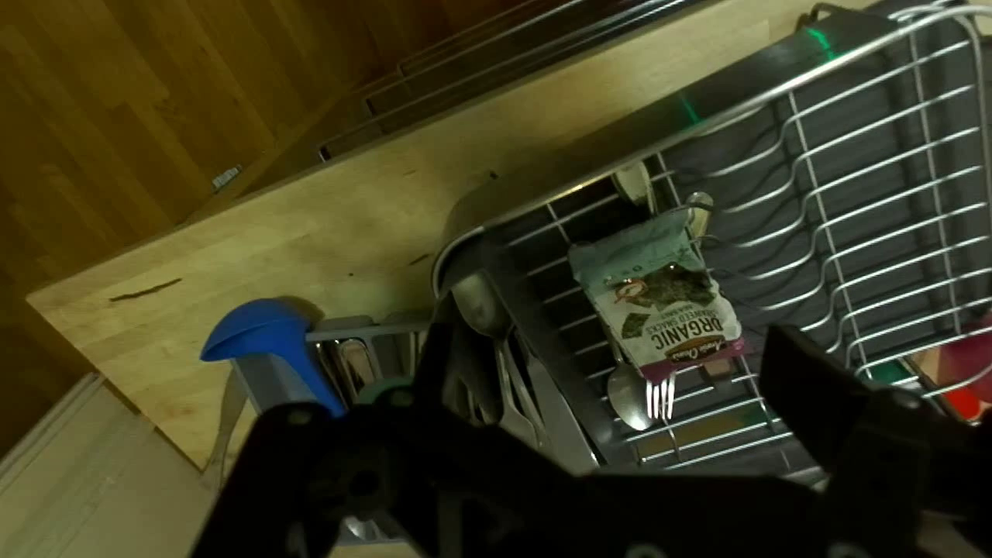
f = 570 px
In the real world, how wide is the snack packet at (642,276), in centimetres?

Around 8.2 cm.

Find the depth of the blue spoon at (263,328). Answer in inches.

Around 18.7 in.

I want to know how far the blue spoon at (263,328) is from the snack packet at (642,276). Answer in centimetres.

Around 31.0 cm.

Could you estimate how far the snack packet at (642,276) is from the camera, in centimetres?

Around 39.6 cm.

